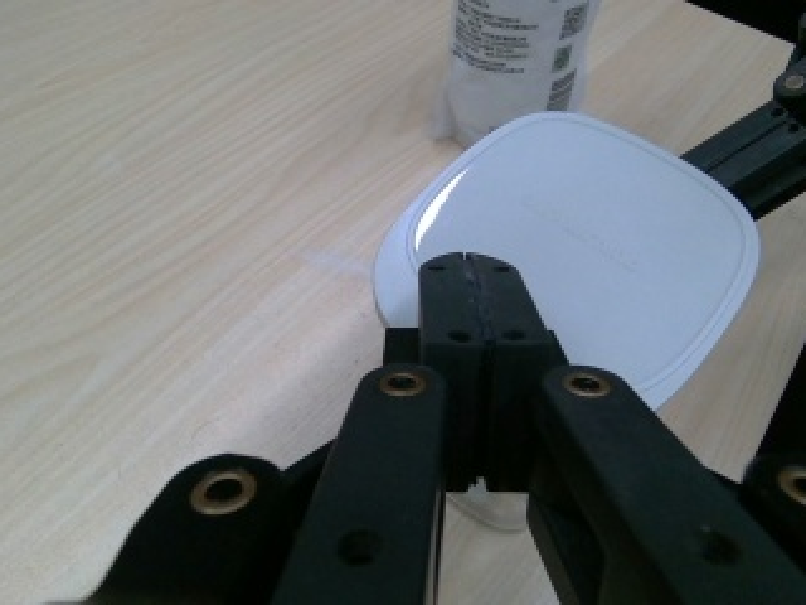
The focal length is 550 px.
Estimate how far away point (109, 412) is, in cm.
21.9
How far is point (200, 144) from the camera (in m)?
0.31
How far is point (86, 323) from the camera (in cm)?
24.1
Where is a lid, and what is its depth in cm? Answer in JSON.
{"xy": [562, 197], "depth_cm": 13.4}
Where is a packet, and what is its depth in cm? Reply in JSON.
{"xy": [520, 41], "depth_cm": 26.5}
